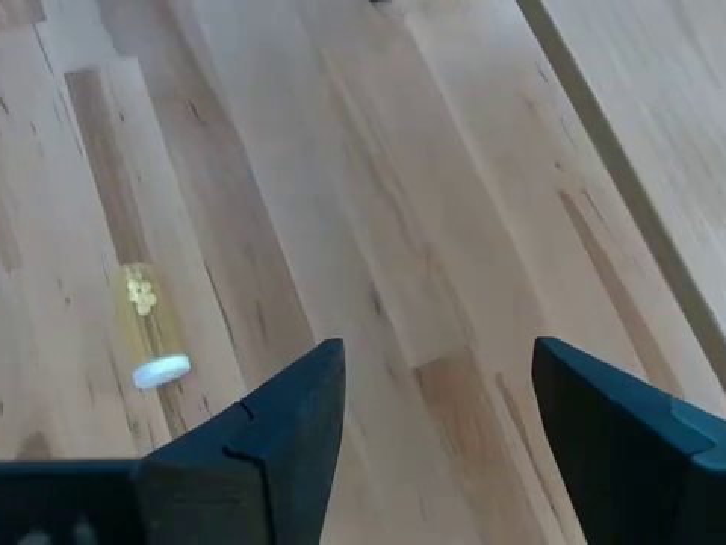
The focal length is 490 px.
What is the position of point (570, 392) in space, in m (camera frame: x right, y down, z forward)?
(0.037, 0.021, 0.084)

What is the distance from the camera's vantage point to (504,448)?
0.27m

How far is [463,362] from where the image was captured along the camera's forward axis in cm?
28.5

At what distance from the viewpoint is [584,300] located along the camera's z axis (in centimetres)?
30.0

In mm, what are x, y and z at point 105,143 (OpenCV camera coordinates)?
(-156, -78, 309)

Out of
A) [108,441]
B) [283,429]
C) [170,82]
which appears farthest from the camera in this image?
[170,82]

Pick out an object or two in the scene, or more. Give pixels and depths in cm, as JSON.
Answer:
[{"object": "yellow bottle", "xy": [147, 327], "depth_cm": 28.1}]

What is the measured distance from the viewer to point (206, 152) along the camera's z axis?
0.31 metres

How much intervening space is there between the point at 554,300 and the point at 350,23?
0.767ft

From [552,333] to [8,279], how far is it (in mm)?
314

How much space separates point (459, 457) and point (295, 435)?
0.23 m

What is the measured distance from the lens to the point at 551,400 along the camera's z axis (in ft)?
0.31

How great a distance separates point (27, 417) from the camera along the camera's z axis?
26.6 centimetres

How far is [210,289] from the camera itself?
0.947 feet

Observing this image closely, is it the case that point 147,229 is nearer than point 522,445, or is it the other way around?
point 522,445

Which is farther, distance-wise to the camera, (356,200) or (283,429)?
(356,200)

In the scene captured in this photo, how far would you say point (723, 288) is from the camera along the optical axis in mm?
148

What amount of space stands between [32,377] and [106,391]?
0.127 feet
